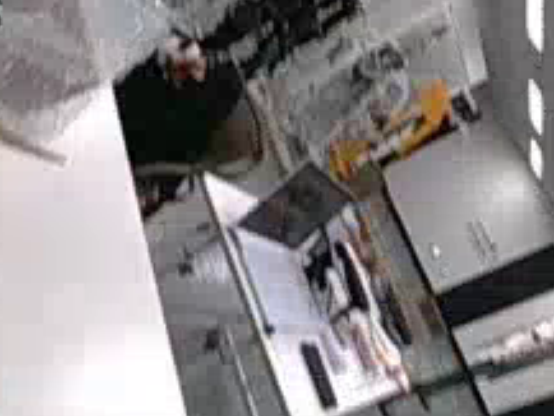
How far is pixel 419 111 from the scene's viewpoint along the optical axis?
6289mm

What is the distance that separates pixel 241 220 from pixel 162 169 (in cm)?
25.9

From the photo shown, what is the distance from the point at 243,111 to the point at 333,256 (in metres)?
0.541

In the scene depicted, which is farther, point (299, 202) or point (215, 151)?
point (215, 151)

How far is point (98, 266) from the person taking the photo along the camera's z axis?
22.46 inches

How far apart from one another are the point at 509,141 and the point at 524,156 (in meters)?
0.372

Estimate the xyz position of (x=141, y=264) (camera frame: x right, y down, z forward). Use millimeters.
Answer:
(-158, 66, 643)

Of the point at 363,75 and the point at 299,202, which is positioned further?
the point at 363,75

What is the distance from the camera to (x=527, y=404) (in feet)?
29.140

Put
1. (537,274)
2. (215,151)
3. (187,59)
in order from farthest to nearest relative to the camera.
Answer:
(537,274)
(215,151)
(187,59)

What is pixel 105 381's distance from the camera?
50.1cm

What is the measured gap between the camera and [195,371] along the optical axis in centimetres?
216.5

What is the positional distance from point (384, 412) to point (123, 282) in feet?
13.243

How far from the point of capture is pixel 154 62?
4.905 feet

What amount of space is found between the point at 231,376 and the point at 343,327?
0.980 m

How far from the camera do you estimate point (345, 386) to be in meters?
1.414

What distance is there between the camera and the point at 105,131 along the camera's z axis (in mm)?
712

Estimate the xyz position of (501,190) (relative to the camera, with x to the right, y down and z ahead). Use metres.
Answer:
(3.854, -0.304, 9.594)

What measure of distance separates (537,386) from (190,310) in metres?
8.291

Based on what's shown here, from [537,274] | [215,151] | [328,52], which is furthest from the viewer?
[537,274]

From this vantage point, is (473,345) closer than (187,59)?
No

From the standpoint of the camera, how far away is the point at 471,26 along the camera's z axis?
24.450 ft

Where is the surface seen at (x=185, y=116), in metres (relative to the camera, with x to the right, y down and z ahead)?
(-0.246, -0.245, 1.480)
